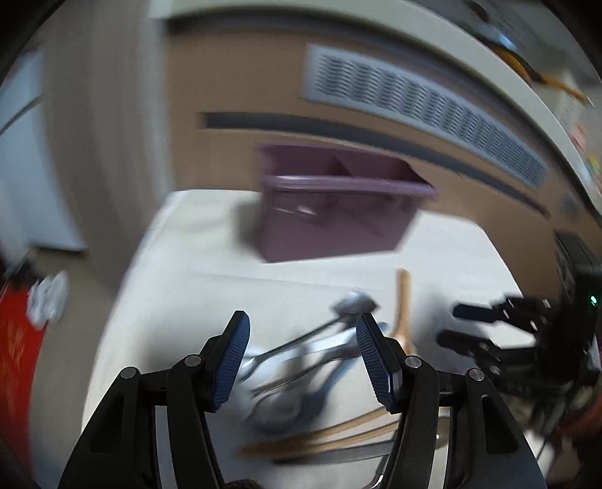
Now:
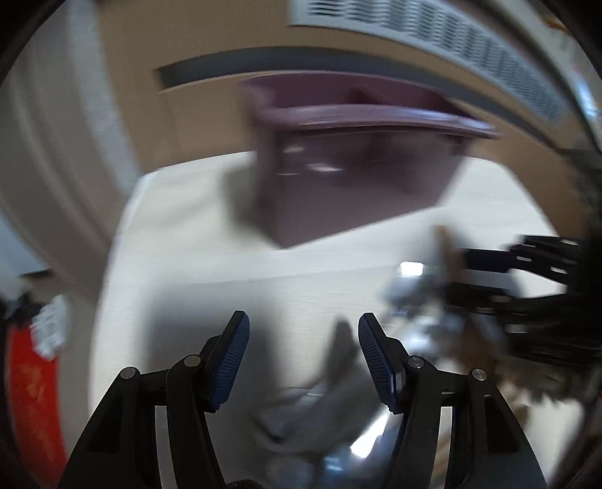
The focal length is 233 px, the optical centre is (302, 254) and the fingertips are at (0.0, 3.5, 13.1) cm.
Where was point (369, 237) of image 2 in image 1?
[333, 264]
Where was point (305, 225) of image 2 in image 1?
[285, 249]
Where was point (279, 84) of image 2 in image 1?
[280, 153]
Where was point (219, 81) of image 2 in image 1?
[244, 134]
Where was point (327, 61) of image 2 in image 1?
[326, 130]
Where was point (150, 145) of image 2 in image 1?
[184, 169]
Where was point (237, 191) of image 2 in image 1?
[243, 218]
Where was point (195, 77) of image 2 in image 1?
[227, 125]
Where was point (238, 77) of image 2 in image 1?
[258, 134]
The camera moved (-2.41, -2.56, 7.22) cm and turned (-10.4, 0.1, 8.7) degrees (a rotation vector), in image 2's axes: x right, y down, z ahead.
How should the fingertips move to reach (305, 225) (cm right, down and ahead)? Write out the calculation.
In image 1: (285, 249)
Lens distortion: small
Without the rotation = (285, 249) rotated by (10.4, -0.1, -8.7) degrees = (280, 209)
Shift in x = 280 - 305 = -25 px
Pixels from centre = 280 - 302 = -22 px
Depth = (focal length * move right - pixels from centre * move ahead) / shift = (233 * (-2.41) - (-22) * 7.22) / (-25) = (-561.53 - (-158.84)) / (-25) = -402.69 / (-25) = 16.1 cm
Right of the camera = (x - centre x) * depth / focal length = (305 - 302) * 16.1 / 233 = 0.2 cm
Down from the camera = (y - centre y) * depth / focal length = (225 - 254) * 16.1 / 233 = -2.0 cm
From the fingertips = (right, down, depth) - fingertips = (0.2, -2.0, 16.1) - (0.0, 3.5, 13.1) = (0.2, -5.5, 3.0) cm
Between the fingers? no
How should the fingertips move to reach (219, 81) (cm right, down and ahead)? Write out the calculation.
In image 1: (244, 134)
Lens distortion: too large to triangulate
Estimated depth ~ 18.2 cm
Right of the camera ~ -8.6 cm
Down from the camera ~ -18.1 cm
From the fingertips = (right, down, depth) - fingertips = (-8.6, -18.1, 18.2) - (0.0, 3.5, 13.1) = (-8.6, -21.6, 5.1) cm
Between the fingers? no
